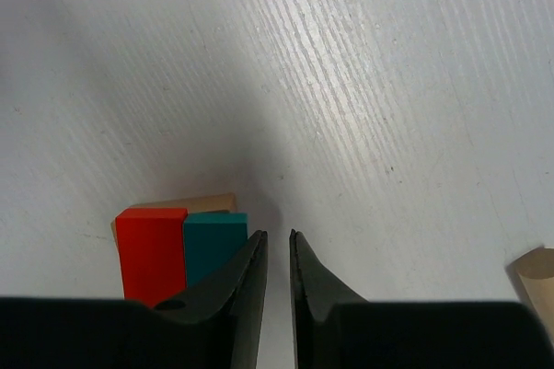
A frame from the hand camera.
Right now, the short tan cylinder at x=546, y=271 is 5.4 inches from the gripper tips.
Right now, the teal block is 1.0 inches from the gripper tips.
